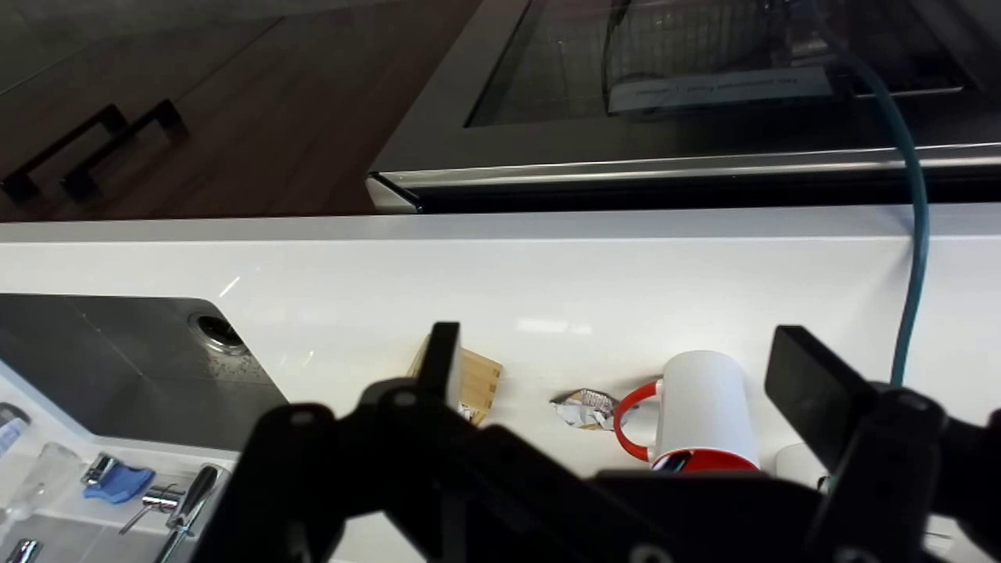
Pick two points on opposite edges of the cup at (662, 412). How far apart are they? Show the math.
Physical size ≈ 12.6 cm
Edge pixels: (615, 414), (748, 409)
Size in pixels = √((748 - 615)² + (414 - 409)²) = 133 px
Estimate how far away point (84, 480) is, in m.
1.066
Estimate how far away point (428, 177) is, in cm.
53.2
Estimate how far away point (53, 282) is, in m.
0.691
